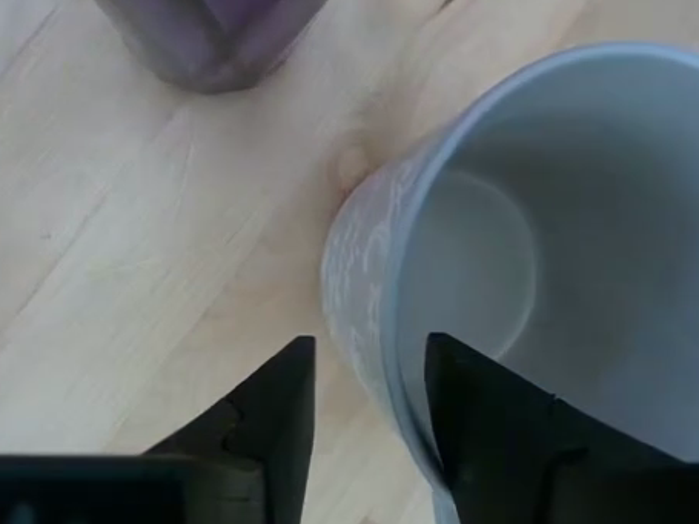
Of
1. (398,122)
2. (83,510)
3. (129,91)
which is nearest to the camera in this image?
(83,510)

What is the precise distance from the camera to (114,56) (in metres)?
0.157

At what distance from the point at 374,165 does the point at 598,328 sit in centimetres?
9.4

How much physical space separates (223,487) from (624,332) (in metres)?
0.152

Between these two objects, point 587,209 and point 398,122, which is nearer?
point 587,209

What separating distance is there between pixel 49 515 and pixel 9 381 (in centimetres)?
14.9

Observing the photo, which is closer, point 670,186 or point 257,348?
point 670,186

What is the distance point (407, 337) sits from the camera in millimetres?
185

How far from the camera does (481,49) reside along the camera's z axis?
19.6 cm

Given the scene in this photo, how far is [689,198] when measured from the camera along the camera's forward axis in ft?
0.439

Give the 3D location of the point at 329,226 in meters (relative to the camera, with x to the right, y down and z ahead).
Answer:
(-0.008, -0.013, 0.181)

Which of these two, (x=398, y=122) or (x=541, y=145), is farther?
(x=398, y=122)

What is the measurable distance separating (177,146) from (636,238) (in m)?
0.147

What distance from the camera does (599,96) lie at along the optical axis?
0.117 metres

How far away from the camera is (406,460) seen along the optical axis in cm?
19.4

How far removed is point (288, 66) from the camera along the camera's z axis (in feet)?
0.571

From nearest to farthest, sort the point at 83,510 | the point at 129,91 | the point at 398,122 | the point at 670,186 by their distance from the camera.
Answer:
the point at 83,510, the point at 670,186, the point at 129,91, the point at 398,122

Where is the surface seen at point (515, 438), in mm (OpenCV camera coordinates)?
(21, 23, 65)

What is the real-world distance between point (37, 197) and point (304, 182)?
0.088 meters

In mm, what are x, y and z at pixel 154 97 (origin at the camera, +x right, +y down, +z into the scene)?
(-65, -55, 161)

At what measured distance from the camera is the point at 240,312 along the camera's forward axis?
17.3 cm

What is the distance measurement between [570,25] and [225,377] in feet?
0.637

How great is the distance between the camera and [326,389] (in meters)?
0.184
